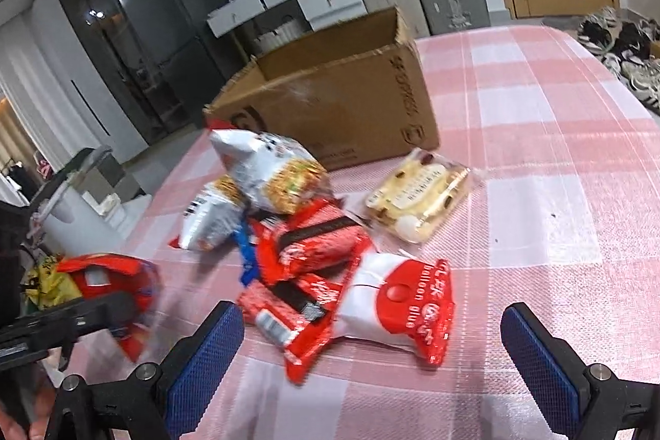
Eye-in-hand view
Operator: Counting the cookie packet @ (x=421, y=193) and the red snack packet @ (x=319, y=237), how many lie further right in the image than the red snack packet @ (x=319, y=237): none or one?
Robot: one
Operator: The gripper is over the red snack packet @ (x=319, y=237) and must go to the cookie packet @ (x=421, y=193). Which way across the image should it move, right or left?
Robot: right
